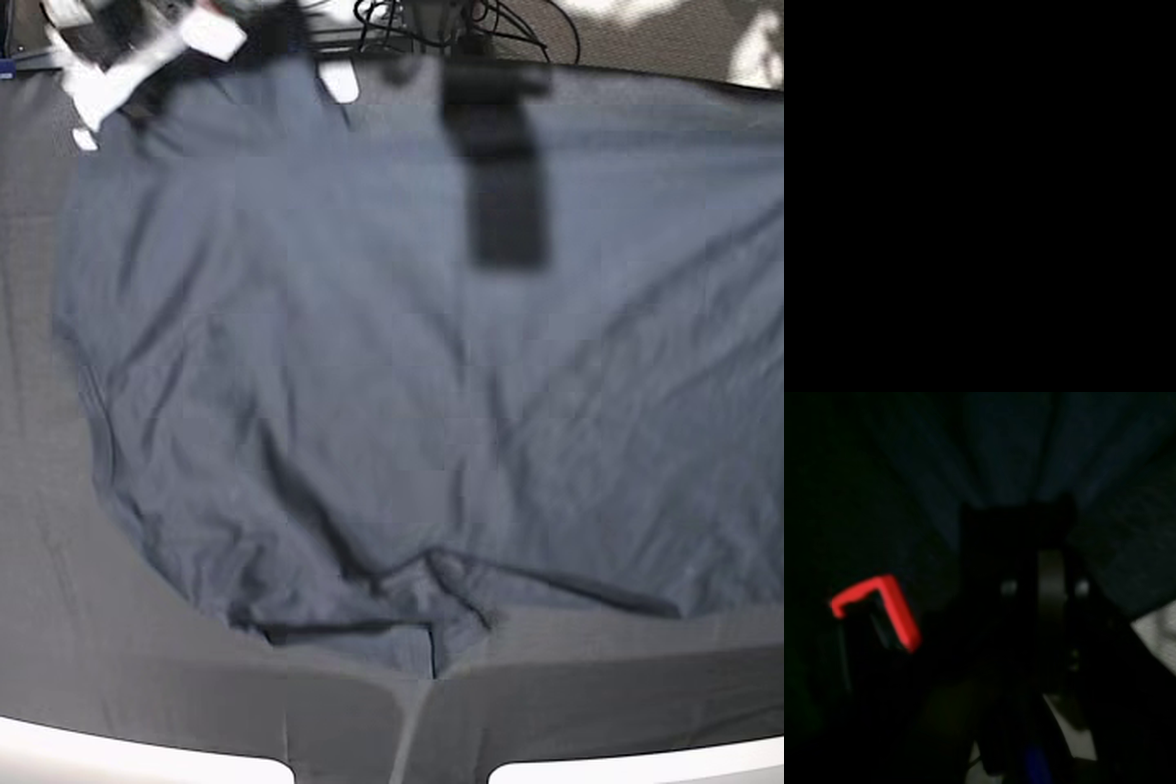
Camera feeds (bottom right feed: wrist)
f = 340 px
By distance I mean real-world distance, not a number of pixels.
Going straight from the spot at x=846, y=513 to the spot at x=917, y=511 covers 3.0 cm.
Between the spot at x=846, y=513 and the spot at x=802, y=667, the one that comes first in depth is the spot at x=846, y=513.
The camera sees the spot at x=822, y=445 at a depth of 14.8 cm.
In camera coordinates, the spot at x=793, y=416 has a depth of 14.9 cm.
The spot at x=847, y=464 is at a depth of 14.6 cm.
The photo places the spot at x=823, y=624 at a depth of 16.6 cm.
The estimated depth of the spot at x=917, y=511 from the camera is 14.3 cm.
